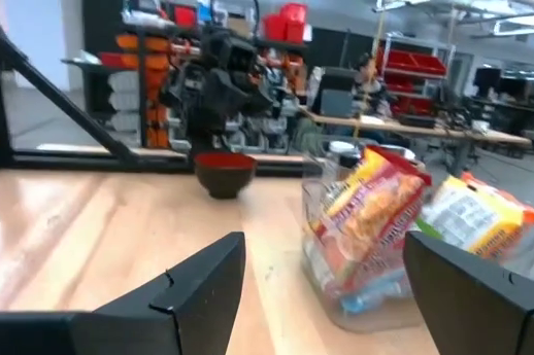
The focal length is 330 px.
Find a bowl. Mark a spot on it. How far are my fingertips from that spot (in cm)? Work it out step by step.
Where the fingertips would meet: pixel (324, 243), depth ≈ 10.9 cm
Bowl: pixel (224, 169), depth ≈ 56.1 cm
Ahead = object depth − fingertip depth = 56.1 − 10.9 = 45.2 cm
Right of the fingertips ≈ -12.5 cm
Down from the fingertips ≈ -4.8 cm
Distance = √(ahead² + right² + down²) = √(45.2² + (-12.5)² + (-4.8)²) = 47.1 cm
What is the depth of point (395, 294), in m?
0.369
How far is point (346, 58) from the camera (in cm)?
498.6
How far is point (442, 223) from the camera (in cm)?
40.4
